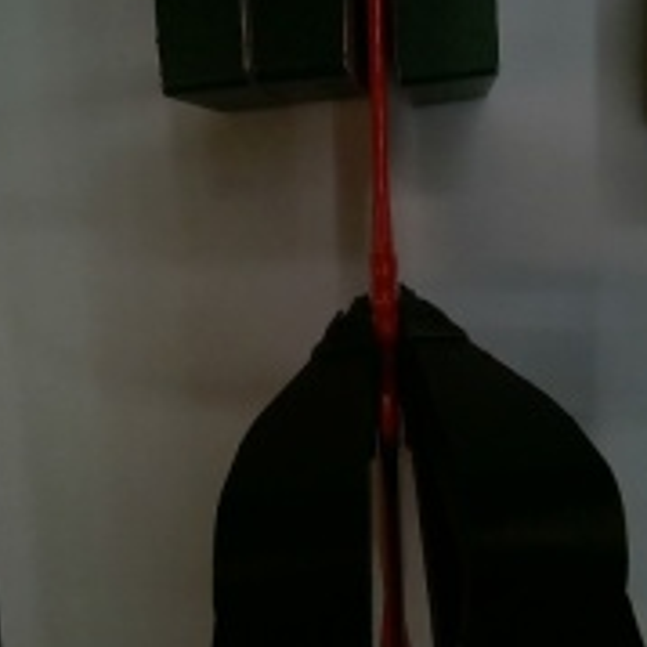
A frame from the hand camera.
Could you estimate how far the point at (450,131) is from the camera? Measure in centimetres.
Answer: 14.3
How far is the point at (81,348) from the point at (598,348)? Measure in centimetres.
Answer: 14.9
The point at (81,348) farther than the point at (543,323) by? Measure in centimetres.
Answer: 3.2
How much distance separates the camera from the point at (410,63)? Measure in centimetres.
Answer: 10.4
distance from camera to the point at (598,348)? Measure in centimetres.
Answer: 14.3
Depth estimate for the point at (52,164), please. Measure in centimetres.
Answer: 17.0
